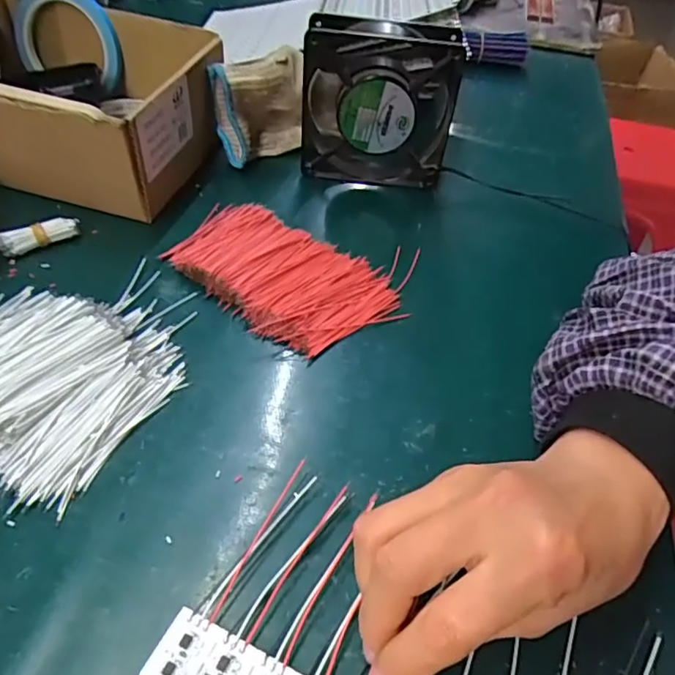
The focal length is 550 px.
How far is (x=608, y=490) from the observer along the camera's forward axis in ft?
0.743

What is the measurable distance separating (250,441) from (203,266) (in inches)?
5.28

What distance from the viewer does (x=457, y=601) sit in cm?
18.9

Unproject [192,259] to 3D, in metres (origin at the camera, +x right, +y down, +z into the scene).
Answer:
(-0.098, -0.053, 0.375)

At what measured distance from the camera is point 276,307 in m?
0.350

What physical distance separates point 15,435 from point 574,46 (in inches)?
32.86

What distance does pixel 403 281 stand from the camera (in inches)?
15.56

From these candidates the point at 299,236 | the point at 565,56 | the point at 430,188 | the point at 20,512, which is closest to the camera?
the point at 20,512

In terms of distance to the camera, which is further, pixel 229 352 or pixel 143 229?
pixel 143 229

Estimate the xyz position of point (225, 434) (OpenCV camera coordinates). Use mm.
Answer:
(-61, 52, 299)

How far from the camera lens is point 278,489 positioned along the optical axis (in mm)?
280

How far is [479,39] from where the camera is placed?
0.671 m

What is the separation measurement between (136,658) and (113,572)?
1.49 inches

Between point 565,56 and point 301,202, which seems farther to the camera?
point 565,56

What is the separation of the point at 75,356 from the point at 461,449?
21.8 centimetres

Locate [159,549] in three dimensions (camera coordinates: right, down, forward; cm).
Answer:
(-8.2, 9.8, 25.5)

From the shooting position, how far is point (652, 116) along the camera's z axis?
56.91 inches

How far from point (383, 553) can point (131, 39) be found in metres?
0.487

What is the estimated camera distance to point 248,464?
288 millimetres

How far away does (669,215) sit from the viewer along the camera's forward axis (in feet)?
3.617

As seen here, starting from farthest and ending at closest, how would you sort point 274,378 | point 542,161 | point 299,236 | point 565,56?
point 565,56, point 542,161, point 299,236, point 274,378

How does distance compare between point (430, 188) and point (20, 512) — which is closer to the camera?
point (20, 512)

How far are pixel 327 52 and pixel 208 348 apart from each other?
0.238 metres
